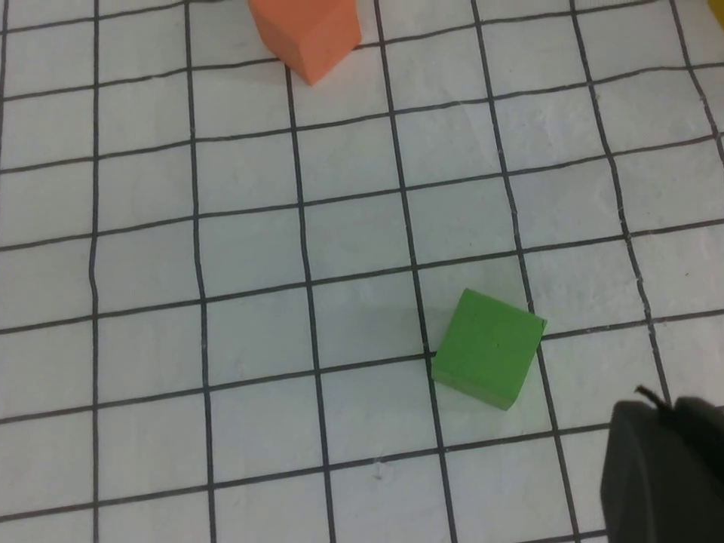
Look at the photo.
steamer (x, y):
Not found.
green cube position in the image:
488,348
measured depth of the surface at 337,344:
0.298 m.
